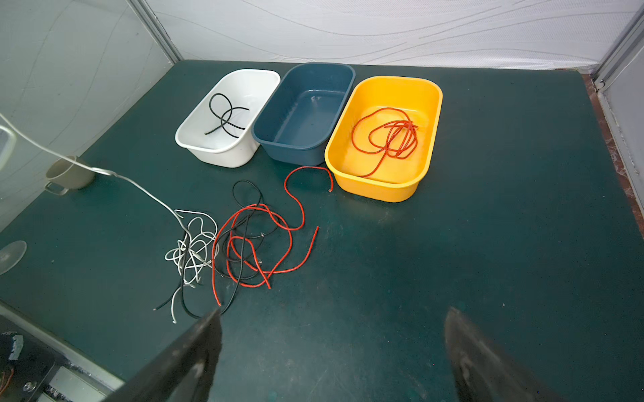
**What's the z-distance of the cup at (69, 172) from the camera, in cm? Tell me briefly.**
The camera sees the cup at (69, 172) at a depth of 48 cm.

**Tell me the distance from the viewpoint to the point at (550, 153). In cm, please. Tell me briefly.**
The point at (550, 153) is at a depth of 38 cm.

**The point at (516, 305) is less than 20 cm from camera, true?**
no

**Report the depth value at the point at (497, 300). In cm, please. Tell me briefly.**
The camera is separated from the point at (497, 300) by 28 cm.

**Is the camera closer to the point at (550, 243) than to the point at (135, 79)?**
yes

